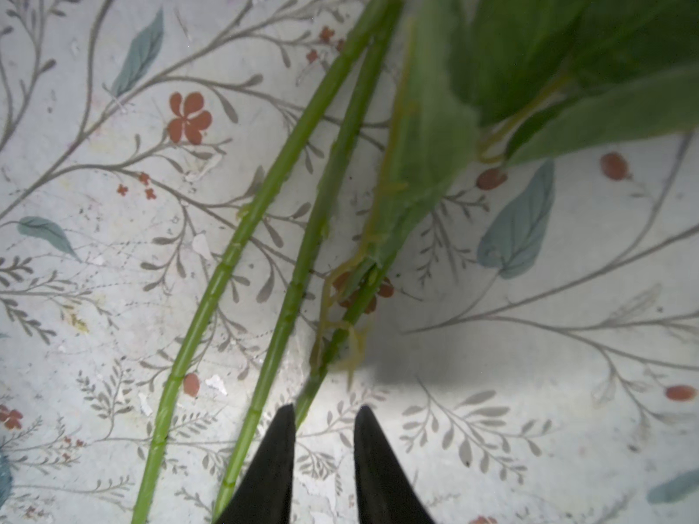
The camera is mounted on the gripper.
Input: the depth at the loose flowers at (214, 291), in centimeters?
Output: around 10.4 centimeters
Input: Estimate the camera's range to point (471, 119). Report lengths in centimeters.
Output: around 8.4 centimeters
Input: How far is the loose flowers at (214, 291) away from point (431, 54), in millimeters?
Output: around 98 millimeters
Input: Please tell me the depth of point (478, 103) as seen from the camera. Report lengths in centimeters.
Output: around 8.2 centimeters
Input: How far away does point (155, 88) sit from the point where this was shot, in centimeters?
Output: around 8.7 centimeters
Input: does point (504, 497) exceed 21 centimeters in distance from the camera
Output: no
